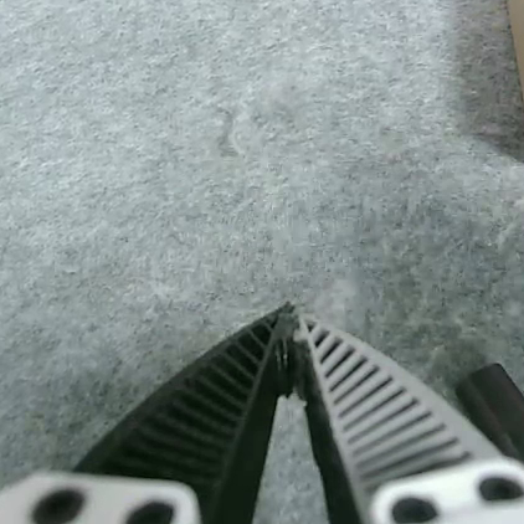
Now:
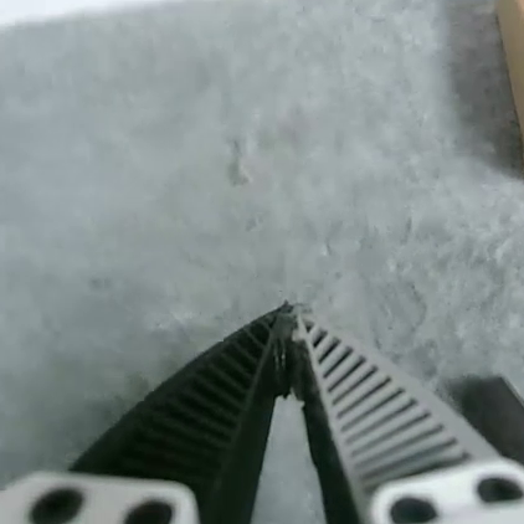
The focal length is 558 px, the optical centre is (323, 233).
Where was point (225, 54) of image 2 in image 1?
[219, 25]
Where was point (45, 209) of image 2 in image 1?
[23, 179]
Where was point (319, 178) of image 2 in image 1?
[314, 156]
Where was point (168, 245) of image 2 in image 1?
[152, 220]
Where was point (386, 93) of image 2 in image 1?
[387, 71]
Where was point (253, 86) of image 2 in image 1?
[248, 59]
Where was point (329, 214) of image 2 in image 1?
[323, 193]
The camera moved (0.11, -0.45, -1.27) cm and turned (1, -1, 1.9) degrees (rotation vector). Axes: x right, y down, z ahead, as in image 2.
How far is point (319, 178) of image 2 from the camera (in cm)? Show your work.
In image 1: (314, 156)
Lens distortion: small
Without the rotation = (314, 156) rotated by (-1, 1, -1.9) degrees = (321, 166)
Parallax in y = 166 − 178 = -12 px
Pixels from centre = 166 − 233 = -67 px
Depth = (focal length × move down − pixels from centre × move ahead) ÷ parallax = (558 × (-0.45) − (-67) × (-1.27)) ÷ (-12) = (-251.1 − 85.09) ÷ (-12) = -336.19 ÷ (-12) = 28.0 cm
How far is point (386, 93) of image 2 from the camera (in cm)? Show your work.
In image 1: (387, 71)
Lens distortion: small
Without the rotation = (387, 71) rotated by (-1, 1, -1.9) degrees = (391, 79)
Parallax in y = 79 − 93 = -14 px
Pixels from centre = 79 − 233 = -154 px
Depth = (focal length × move down − pixels from centre × move ahead) ÷ parallax = (558 × (-0.45) − (-154) × (-1.27)) ÷ (-14) = (-251.1 − 195.58) ÷ (-14) = -446.68 ÷ (-14) = 31.9 cm
